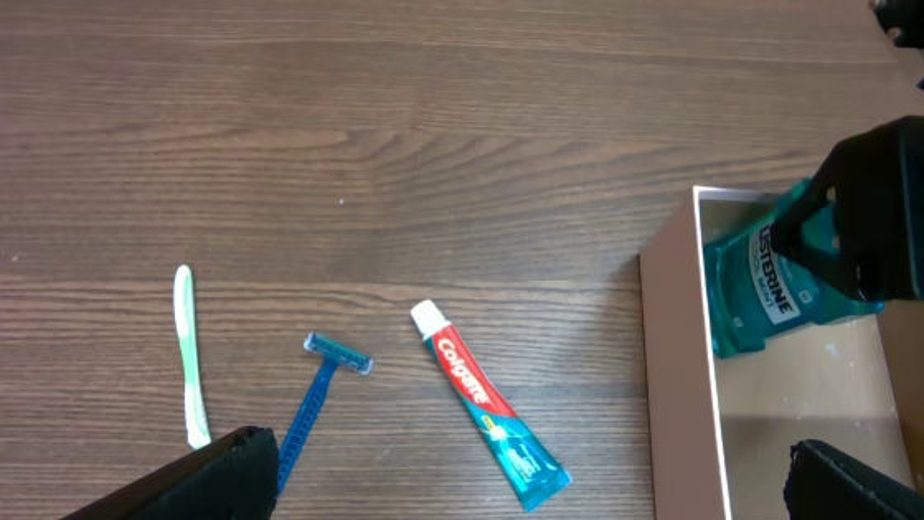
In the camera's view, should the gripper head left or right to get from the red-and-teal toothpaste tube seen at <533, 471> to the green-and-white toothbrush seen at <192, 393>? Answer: Left.
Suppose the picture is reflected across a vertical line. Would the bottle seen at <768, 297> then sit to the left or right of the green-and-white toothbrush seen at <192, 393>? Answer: Left.
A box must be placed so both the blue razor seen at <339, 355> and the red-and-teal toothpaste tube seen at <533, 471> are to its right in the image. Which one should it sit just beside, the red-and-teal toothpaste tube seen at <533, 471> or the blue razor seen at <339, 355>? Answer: The blue razor.
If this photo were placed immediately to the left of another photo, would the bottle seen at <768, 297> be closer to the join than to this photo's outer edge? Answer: Yes.
